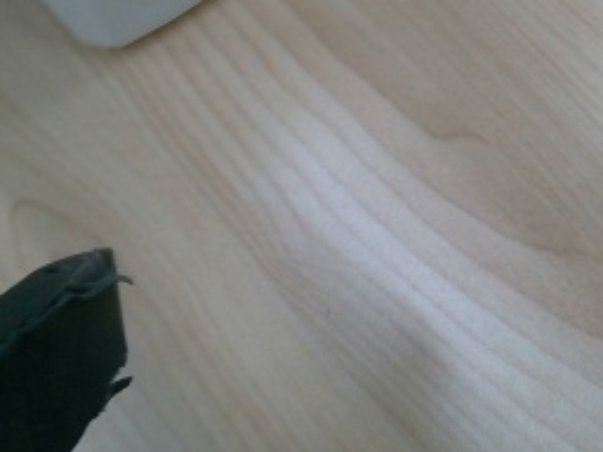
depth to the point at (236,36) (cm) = 17.7
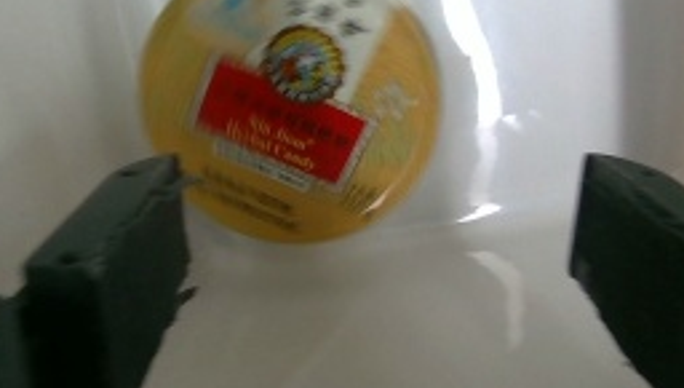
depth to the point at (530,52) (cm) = 16.0
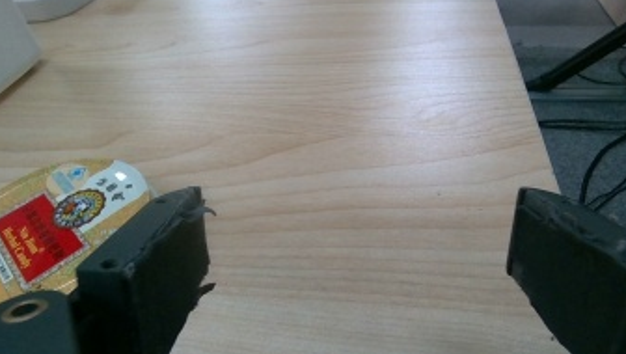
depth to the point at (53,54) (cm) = 28.9
